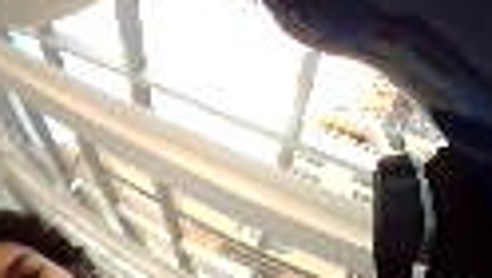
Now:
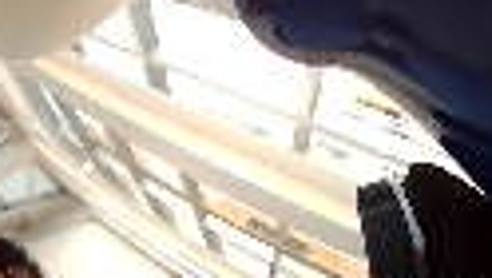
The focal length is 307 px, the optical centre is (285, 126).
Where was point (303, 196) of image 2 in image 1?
[289, 207]
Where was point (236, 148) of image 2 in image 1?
[225, 165]
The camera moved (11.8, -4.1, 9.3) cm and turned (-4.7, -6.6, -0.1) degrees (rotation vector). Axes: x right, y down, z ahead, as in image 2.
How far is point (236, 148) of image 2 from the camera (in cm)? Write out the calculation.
Match in image 1: (225, 165)
Lens distortion: small
Corrected for the turn = (225, 165) rotated by (4.7, 6.6, 0.1) degrees = (261, 139)
Shift in x = 261 − 236 = 25 px
Pixels from centre = 261 − 285 = -24 px
Depth = (focal length × move right − pixels from centre × move ahead) / shift = (307 × 11.8 − (-24) × 9.3) / 25 = (3622.6 − (-223.2)) / 25 = 3845.8 / 25 = 153.8 cm
